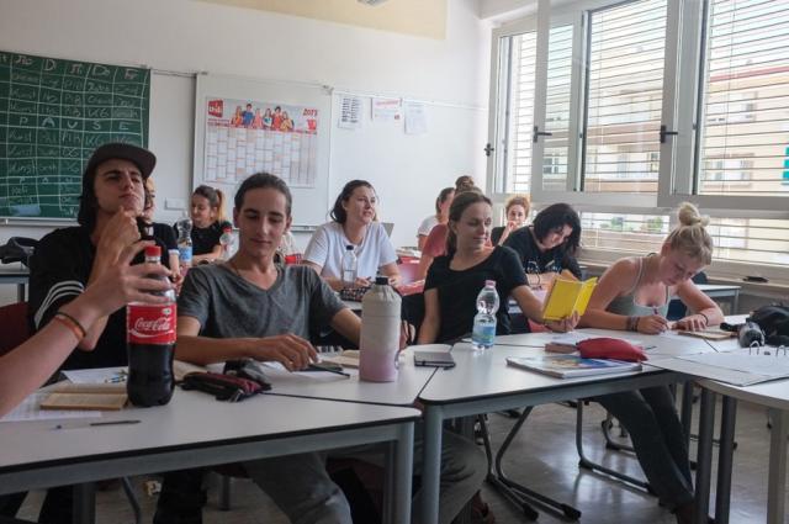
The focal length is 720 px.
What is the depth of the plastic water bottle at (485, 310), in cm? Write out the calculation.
Edge pixels: (491, 280), (482, 349)
True span across the line of sight: about 22.0 cm
Span in pixels = sqrt((491 - 482)^2 + (349 - 280)^2) = 70 px
Depth = focal length * true span / span in pixels = 720 * 22.0 / 70 = 226.3 cm
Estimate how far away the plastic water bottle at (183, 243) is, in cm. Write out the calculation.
Edge pixels: (181, 219), (186, 273)
True span across the line of sight: about 34.3 cm
Span in pixels = sqrt((186 - 181)^2 + (273 - 219)^2) = 54 px
Depth = focal length * true span / span in pixels = 720 * 34.3 / 54 = 457.3 cm
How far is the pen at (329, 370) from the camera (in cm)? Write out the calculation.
Edge pixels: (308, 366), (350, 374)
True span across the line of sight: about 10.7 cm
Span in pixels = sqrt((350 - 308)^2 + (374 - 366)^2) = 43 px
Depth = focal length * true span / span in pixels = 720 * 10.7 / 43 = 179.2 cm
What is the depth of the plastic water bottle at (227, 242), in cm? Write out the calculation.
Edge pixels: (229, 228), (229, 258)
True span across the line of sight: about 20.6 cm
Span in pixels = 258 - 228 = 30 px
Depth = focal length * true span / span in pixels = 720 * 20.6 / 30 = 494.4 cm
